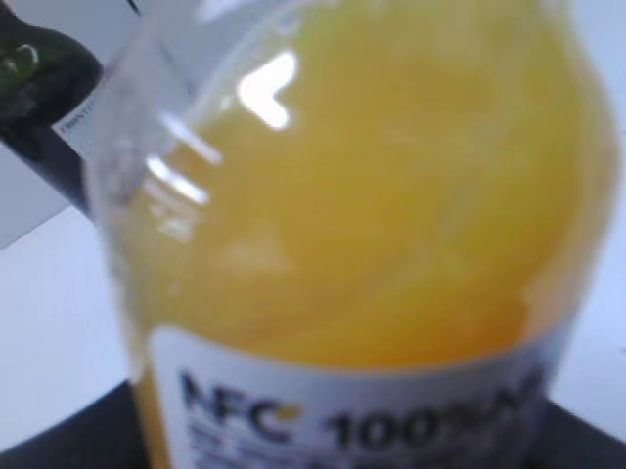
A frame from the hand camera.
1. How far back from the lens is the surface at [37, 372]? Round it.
13 inches
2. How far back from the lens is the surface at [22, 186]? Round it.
16 inches
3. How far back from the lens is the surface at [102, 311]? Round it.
13 inches
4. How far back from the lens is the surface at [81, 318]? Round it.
13 inches
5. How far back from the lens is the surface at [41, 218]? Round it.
17 inches
